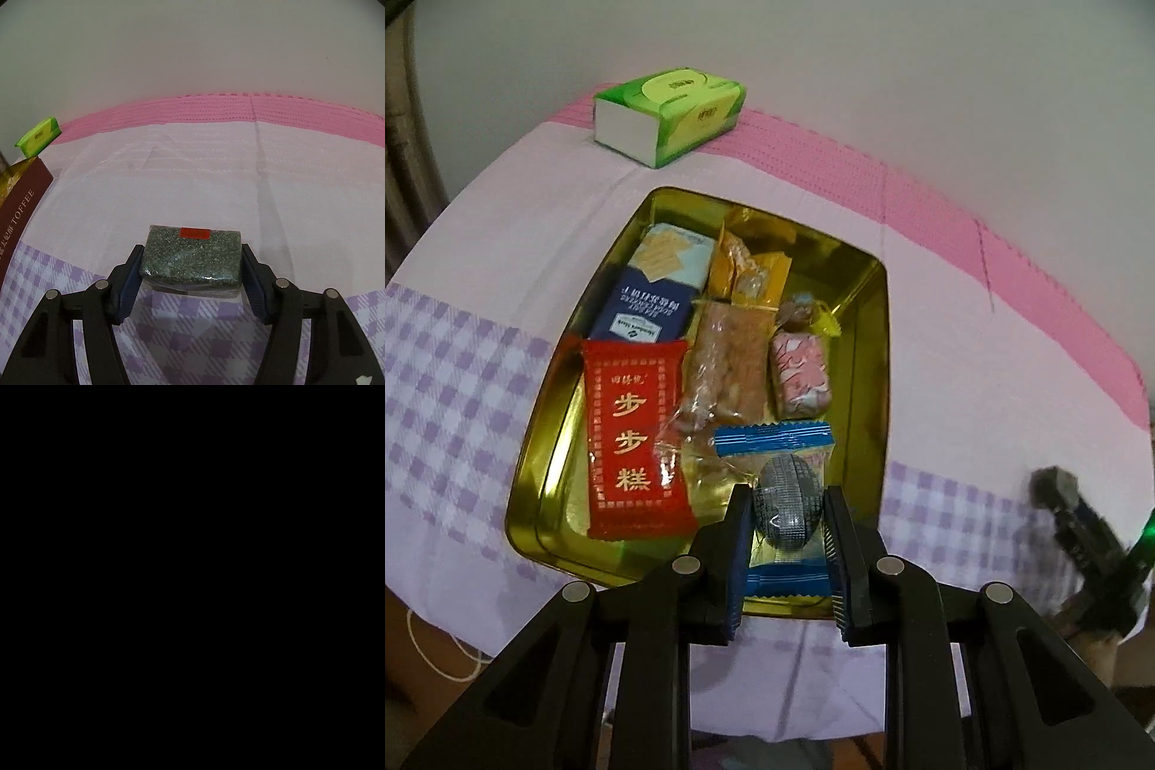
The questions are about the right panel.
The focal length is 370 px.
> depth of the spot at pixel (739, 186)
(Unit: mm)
Roughly 306 millimeters
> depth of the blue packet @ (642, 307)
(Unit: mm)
Roughly 210 millimeters
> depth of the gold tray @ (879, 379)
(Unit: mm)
Roughly 210 millimeters
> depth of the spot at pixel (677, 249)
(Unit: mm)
Roughly 235 millimeters
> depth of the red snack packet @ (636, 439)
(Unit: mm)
Roughly 178 millimeters
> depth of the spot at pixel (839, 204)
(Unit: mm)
Roughly 337 millimeters
